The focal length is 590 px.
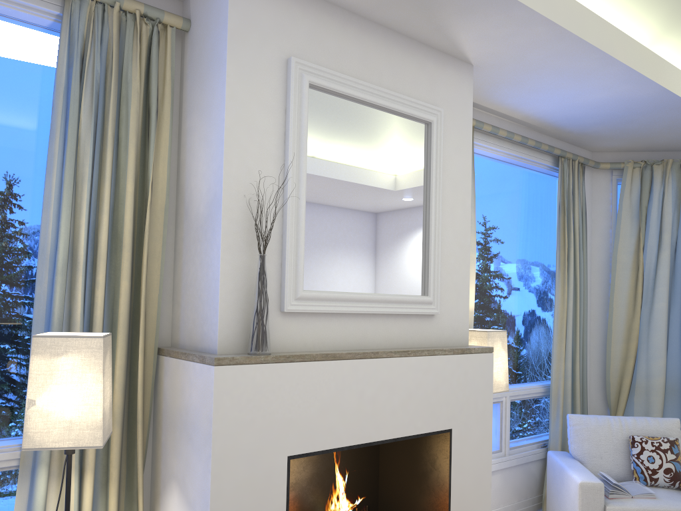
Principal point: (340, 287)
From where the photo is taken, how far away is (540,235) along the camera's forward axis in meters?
4.06

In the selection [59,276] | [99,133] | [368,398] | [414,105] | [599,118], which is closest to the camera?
[59,276]

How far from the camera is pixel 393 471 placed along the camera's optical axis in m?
2.86

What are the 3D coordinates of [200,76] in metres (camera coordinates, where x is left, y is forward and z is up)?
(0.52, 2.19, 0.78)

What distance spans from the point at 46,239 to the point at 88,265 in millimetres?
158

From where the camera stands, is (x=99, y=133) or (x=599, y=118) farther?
(x=599, y=118)

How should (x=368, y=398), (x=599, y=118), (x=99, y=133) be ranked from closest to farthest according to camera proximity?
1. (x=99, y=133)
2. (x=368, y=398)
3. (x=599, y=118)

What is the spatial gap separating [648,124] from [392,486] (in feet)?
8.97

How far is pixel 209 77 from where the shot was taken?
6.97 feet

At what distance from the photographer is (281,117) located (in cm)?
217

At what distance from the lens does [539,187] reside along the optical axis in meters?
4.06

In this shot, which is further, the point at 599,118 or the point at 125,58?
the point at 599,118

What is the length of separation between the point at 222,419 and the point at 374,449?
4.01 feet

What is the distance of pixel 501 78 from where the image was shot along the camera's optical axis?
303cm

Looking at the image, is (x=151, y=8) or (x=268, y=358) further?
(x=151, y=8)

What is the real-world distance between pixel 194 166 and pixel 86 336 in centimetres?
80

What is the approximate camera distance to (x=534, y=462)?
12.6 feet

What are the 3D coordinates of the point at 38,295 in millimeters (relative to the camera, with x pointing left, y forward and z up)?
(1019, 1986, -29)

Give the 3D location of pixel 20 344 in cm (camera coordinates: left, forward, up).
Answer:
(110, 204, -20)

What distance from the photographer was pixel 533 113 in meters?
3.55

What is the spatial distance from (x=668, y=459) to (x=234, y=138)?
114 inches

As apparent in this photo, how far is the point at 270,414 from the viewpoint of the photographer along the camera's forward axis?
2008mm

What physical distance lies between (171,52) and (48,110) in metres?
0.50
